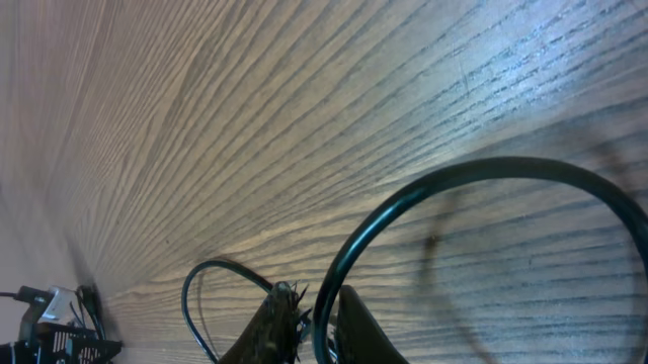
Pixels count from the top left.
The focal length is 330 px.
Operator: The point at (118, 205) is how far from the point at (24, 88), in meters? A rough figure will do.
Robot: 0.28 m
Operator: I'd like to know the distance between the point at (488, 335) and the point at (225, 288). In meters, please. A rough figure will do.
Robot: 0.19 m
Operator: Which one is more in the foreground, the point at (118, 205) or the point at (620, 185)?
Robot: The point at (620, 185)
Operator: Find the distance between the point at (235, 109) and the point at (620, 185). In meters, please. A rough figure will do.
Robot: 0.18 m
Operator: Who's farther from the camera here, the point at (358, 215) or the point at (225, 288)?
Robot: The point at (225, 288)
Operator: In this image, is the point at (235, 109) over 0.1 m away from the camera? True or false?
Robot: True
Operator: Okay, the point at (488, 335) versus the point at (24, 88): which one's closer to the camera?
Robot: The point at (488, 335)
